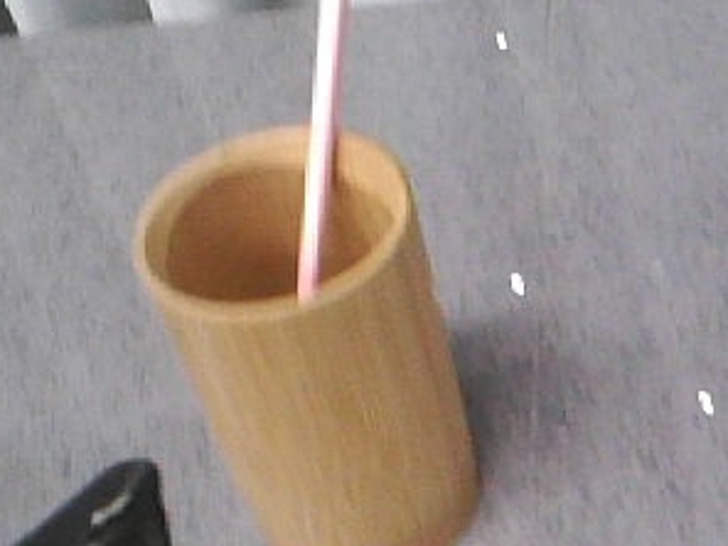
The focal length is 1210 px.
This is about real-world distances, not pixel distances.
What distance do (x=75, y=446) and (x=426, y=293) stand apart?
7.53 inches

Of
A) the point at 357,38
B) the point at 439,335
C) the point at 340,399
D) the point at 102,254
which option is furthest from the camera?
the point at 357,38

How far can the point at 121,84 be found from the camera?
669 mm

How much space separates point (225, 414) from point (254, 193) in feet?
0.234

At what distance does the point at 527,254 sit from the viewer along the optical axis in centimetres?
50.9

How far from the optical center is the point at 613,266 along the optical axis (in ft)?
1.614

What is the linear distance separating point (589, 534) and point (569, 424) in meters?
0.048

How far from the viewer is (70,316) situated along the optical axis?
21.30 inches

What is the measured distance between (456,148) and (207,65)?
168 mm

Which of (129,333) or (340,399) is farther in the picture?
(129,333)

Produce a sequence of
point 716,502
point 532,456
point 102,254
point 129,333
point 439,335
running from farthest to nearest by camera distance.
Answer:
point 102,254, point 129,333, point 532,456, point 716,502, point 439,335

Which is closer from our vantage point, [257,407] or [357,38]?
[257,407]

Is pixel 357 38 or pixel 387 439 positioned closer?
pixel 387 439

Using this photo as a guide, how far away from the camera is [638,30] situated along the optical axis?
2.005ft

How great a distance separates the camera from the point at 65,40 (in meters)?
0.715

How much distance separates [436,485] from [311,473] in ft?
0.153

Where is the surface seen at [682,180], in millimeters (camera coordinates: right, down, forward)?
(140, -40, 522)

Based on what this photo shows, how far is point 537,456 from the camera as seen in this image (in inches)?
16.98

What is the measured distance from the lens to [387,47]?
0.644 m

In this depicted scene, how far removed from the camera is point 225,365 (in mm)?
337

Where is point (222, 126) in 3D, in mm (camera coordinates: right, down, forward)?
(-71, -74, 622)

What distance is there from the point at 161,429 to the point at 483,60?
0.845 ft

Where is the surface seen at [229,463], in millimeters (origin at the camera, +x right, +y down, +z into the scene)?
(-40, 58, 383)
